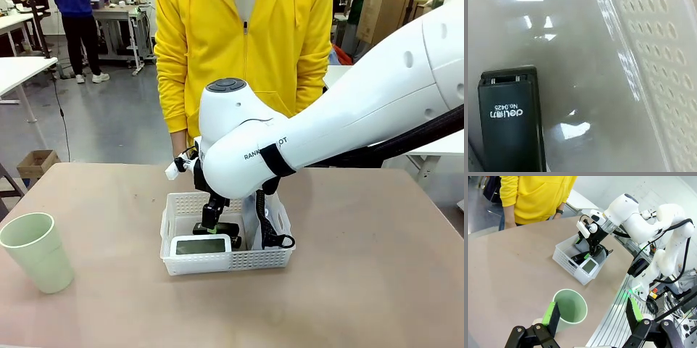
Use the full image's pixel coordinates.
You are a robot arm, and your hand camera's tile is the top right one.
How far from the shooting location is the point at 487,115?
16.1cm

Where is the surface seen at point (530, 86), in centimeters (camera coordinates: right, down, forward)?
(-2.7, 0.0, 16.4)

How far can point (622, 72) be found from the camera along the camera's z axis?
0.683 ft

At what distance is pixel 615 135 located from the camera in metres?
0.219

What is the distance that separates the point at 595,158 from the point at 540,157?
6.2cm

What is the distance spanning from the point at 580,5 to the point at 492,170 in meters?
0.113

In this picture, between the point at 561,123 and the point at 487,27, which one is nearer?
the point at 487,27

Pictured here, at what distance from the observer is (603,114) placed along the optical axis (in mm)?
214

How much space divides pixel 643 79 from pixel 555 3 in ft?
0.250

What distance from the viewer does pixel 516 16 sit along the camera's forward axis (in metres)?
0.189

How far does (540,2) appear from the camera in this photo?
0.189 metres

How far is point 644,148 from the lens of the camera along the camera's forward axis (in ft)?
0.740

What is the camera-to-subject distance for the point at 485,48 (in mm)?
191

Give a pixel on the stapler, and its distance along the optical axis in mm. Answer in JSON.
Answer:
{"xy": [514, 168], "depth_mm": 167}

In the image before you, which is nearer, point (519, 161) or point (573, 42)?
point (519, 161)

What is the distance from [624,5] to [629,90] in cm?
5.9

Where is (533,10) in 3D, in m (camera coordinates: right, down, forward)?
(-0.030, -0.047, 0.189)
